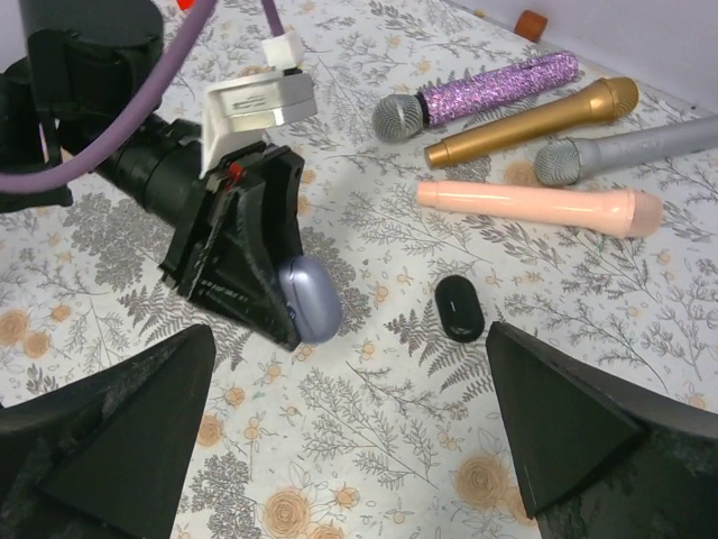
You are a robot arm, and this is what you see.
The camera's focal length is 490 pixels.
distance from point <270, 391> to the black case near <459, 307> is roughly 0.196 meters
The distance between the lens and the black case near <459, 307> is 0.455 meters.
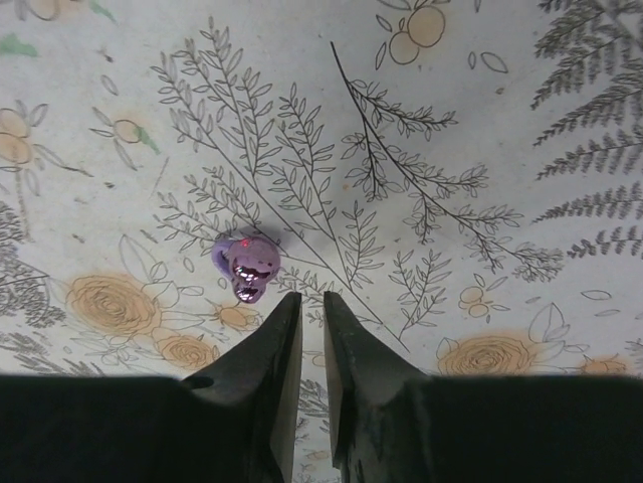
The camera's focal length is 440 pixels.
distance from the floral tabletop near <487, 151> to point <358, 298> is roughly 0.077 meters
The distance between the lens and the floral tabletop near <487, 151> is 0.137 meters.
